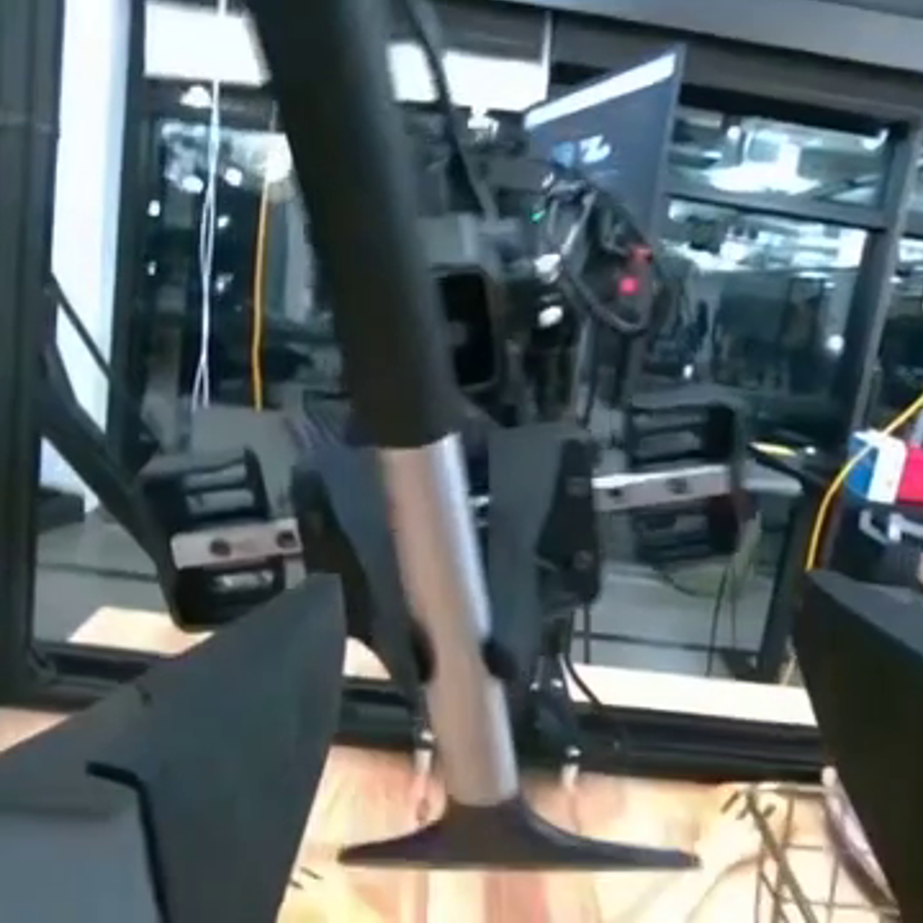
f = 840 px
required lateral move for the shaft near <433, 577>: left
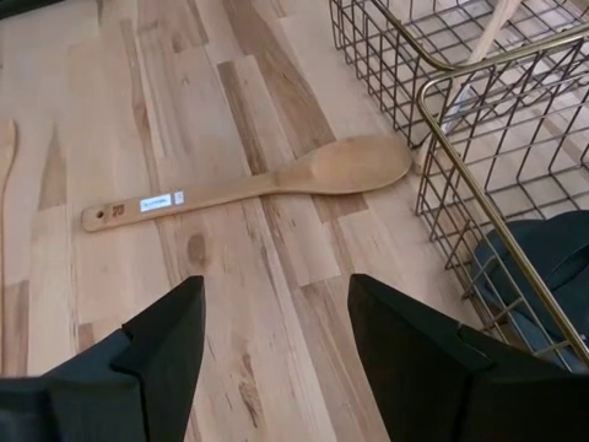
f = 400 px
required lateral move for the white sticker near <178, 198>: left
